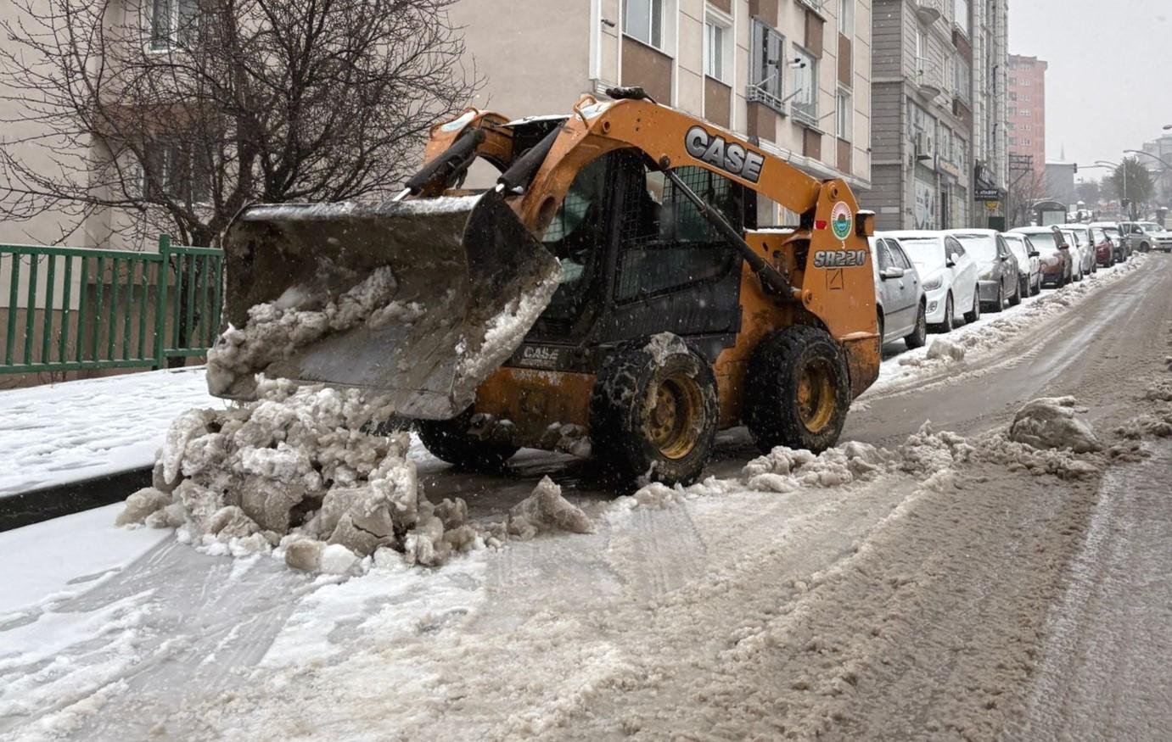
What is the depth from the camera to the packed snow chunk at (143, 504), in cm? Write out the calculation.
Edge pixels: (115, 525), (161, 491)
Physical span parallel to the image plane ~ 28.3 cm
Span in the image = sqrt((161 - 115)**2 + (525 - 491)**2) = 57 px
Focal length ~ 1050 px
Depth = focal length * physical span / span in the image = 1050 * 28.3 / 57 = 521.3 cm
